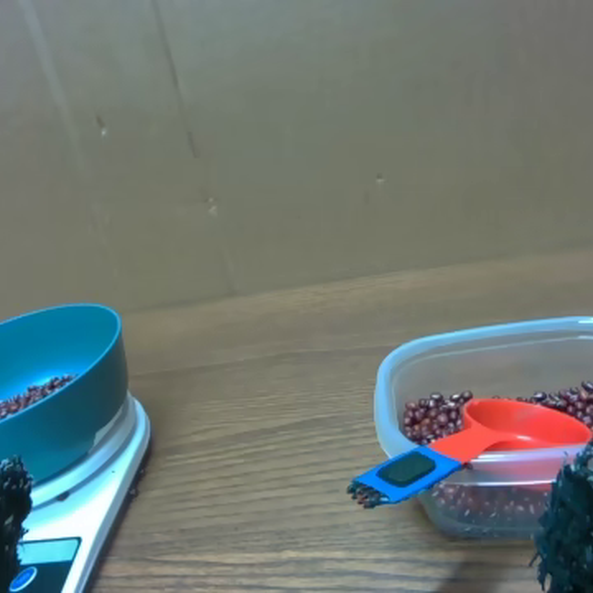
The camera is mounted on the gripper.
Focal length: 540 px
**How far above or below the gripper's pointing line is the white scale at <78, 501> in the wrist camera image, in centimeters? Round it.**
down 20 centimetres

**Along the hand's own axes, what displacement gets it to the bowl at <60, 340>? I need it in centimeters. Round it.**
left 20 centimetres / down 15 centimetres / forward 32 centimetres

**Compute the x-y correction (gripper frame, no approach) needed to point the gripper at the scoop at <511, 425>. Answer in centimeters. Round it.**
right 12 centimetres / down 11 centimetres

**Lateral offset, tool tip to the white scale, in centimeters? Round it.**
left 14 centimetres

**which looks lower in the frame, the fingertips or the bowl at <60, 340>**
the fingertips

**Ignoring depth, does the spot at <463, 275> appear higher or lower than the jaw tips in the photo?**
higher

